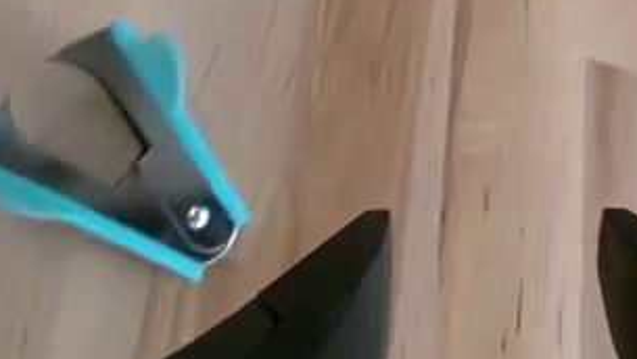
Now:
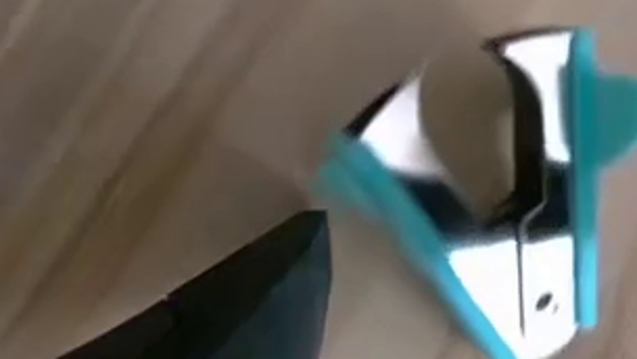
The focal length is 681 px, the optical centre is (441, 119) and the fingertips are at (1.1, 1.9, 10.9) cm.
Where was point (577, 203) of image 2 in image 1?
[182, 139]
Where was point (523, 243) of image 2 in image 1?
[152, 183]
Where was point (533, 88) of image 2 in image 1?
[99, 72]
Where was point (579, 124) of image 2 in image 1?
[146, 83]
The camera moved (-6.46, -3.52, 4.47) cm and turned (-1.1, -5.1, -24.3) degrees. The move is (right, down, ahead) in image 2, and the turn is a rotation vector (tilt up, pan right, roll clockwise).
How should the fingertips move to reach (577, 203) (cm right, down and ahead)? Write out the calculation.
In image 1: (182, 139)
Lens distortion: small
Without the rotation = (182, 139) rotated by (1.1, 5.1, 24.3) degrees = (264, 33)
Parallax in x = 264 - 577 = -313 px
Pixels from centre = 264 - 441 = -177 px
Depth = (focal length · move right - pixels from centre · move ahead) / parallax = (681 · (-6.46) - (-177) · 4.47) / (-313) = (-4399.26 - (-791.19)) / (-313) = -3608.07 / (-313) = 11.5 cm
Right of the camera = (x - centre x) · depth / focal length = (577 - 441) · 11.5 / 681 = 2.3 cm
Down from the camera = (y - centre y) · depth / focal length = (203 - 119) · 11.5 / 681 = 1.4 cm
Offset = (right, down, depth) - fingertips = (2.3, 1.4, 11.5) - (1.1, 1.9, 10.9) = (1.2, -0.5, 0.6) cm
Between the fingers? maybe
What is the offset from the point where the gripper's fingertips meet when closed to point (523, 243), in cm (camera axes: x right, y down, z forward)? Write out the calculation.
In image 1: (152, 183)
Lens distortion: small
Without the rotation = (152, 183) rotated by (1.1, 5.1, 24.3) degrees = (221, 60)
Parallax in x = 221 - 523 = -302 px
Pixels from centre = 221 - 441 = -220 px
Depth = (focal length · move right - pixels from centre · move ahead) / parallax = (681 · (-6.46) - (-220) · 4.47) / (-302) = (-4399.26 - (-983.4)) / (-302) = -3415.86 / (-302) = 11.3 cm
Right of the camera = (x - centre x) · depth / focal length = (523 - 441) · 11.3 / 681 = 1.4 cm
Down from the camera = (y - centre y) · depth / focal length = (243 - 119) · 11.3 / 681 = 2.1 cm
Offset = (right, down, depth) - fingertips = (1.4, 2.1, 11.3) - (1.1, 1.9, 10.9) = (0.3, 0.2, 0.4) cm
Between the fingers? yes
